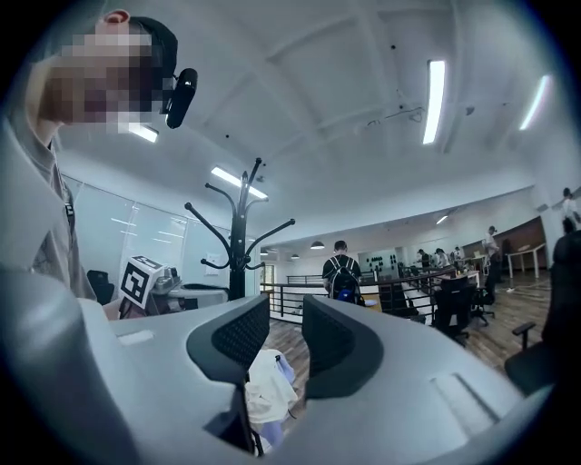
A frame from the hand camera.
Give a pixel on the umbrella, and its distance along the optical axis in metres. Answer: no umbrella visible
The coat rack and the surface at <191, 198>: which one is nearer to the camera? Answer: the coat rack
